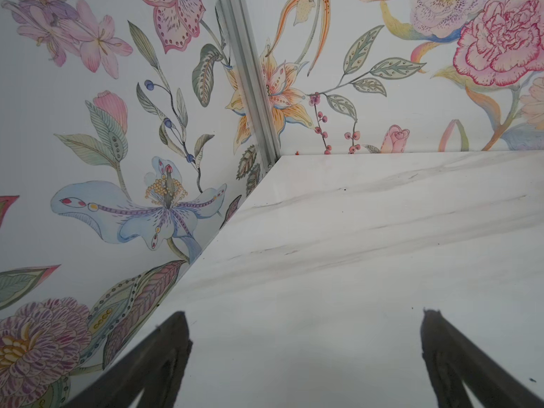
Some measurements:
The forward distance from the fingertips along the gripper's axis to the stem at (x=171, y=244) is 21cm.
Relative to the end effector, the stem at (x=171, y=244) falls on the left.
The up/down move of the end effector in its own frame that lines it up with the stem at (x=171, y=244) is 13cm down.
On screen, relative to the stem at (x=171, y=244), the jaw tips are lower.
